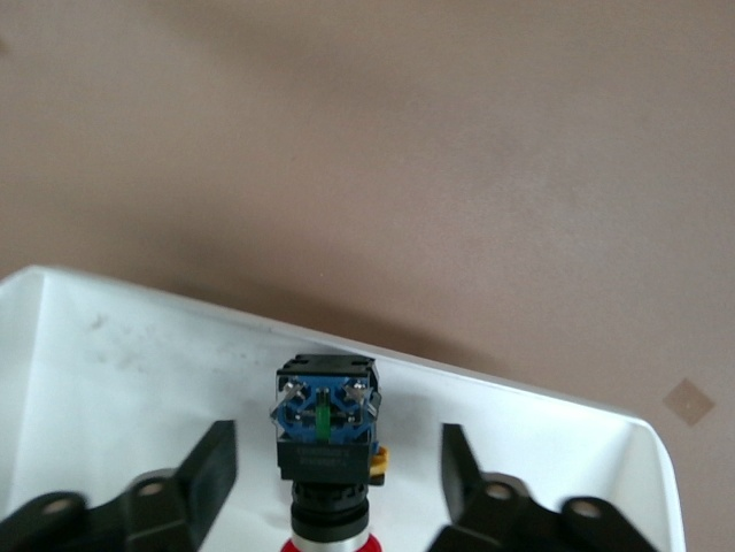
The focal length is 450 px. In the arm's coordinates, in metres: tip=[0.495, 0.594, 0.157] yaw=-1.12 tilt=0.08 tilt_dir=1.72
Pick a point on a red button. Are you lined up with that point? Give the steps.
Red button: at (327, 437)
Going straight down, the gripper lands at: (341, 439)
Offset right in the image ≈ -0.005 m
Offset up in the image ≈ 0.002 m
Image right, in the arm's axes = (cos(yaw), sin(yaw)) = (cos(-1.12), sin(-1.12)) = (0.436, -0.900)
Image up, in the arm's axes = (-sin(yaw), cos(yaw)) = (0.900, 0.436)
Move = offset right × image right + offset up × image up = -0.005 × (0.436, -0.900) + 0.002 × (0.900, 0.436) = (0.000, 0.005) m
Target = tip + move = (0.495, 0.594) + (0.000, 0.005) = (0.495, 0.599) m
Length of the move = √(0.000² + 0.005²) = 0.005 m
Lined up (within 0.02 m)? 0.005 < 0.02, so yes
